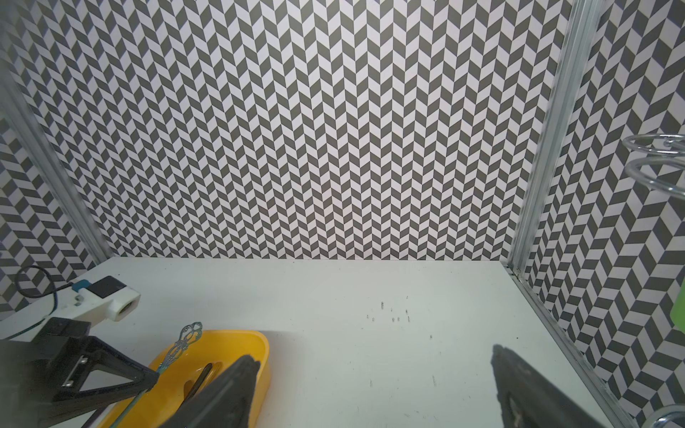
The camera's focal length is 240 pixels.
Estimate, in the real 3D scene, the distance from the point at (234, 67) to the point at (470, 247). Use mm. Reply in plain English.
The direct distance between the point at (234, 67) and the point at (470, 247) works out to 674 millimeters.
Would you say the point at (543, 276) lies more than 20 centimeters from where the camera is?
yes
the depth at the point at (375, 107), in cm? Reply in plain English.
The point at (375, 107) appears at a camera distance of 51.2 centimeters.
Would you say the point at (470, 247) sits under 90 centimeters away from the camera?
yes
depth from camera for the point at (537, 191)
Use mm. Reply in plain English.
From where the picture was taken, the point at (537, 191) is about 538 millimeters away.
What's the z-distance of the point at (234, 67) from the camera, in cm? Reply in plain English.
Relative to the camera, the point at (234, 67) sits at a depth of 49.6 centimeters.
